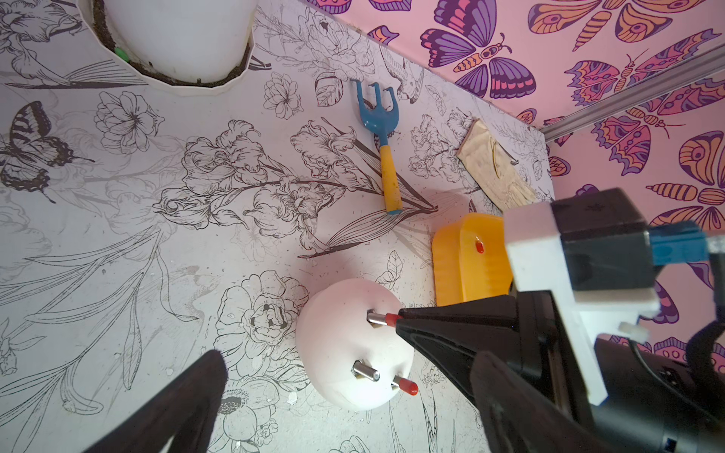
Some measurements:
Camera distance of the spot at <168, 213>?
262 mm from the camera.
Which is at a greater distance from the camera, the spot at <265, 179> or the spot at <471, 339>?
That's the spot at <265, 179>.
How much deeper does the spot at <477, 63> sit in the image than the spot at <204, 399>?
About 469 mm.
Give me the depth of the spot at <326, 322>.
I'd say 232 mm.
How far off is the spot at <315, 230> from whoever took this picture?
Estimated at 337 mm.
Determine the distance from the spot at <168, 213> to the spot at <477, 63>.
Estimated: 629 mm.
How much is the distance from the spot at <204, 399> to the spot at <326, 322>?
Around 157 mm.
